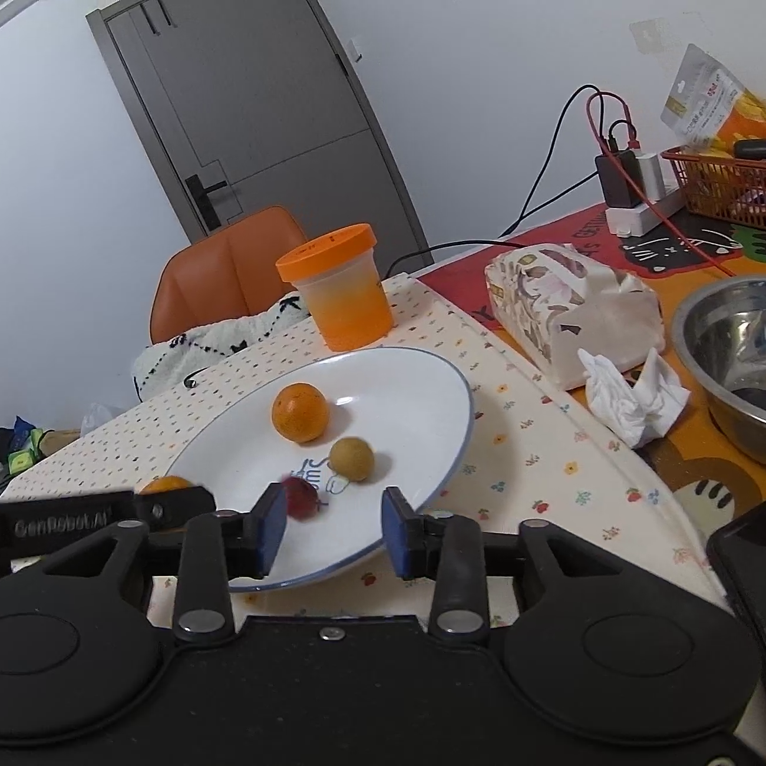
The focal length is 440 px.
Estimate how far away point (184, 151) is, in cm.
145.3
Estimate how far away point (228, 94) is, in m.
1.394
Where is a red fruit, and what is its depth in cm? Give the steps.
Pixel: (301, 493)
Edge pixels: (297, 476), (305, 519)
Apparent span = √((305 − 297)² + (519 − 476)²) = 44 px
Physical span ≈ 2.5 cm
Distance = focal length × physical span / apparent span = 440 × 2.5 / 44 = 25.0 cm
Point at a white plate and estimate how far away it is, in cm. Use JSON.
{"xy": [406, 400], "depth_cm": 28.0}
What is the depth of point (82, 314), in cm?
161.9
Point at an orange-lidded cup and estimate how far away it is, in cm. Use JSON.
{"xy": [334, 272], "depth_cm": 39.4}
